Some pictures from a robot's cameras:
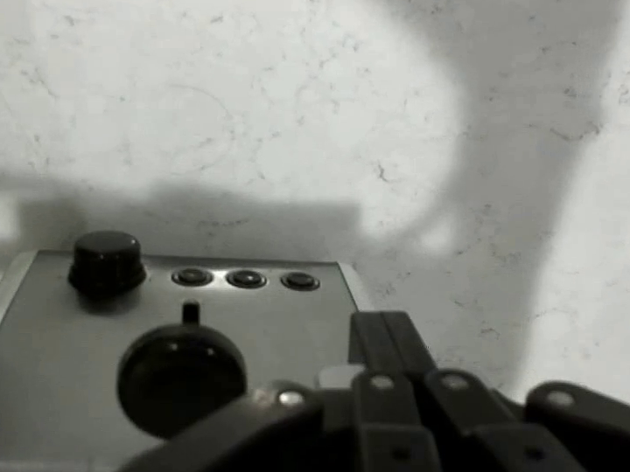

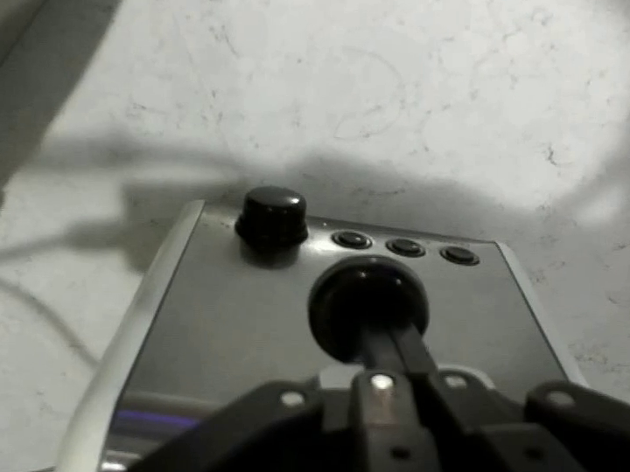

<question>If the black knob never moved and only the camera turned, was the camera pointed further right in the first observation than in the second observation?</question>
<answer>Yes.</answer>
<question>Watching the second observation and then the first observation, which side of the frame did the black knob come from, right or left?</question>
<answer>Right.</answer>
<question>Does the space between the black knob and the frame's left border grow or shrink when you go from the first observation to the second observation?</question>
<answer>Grow.</answer>
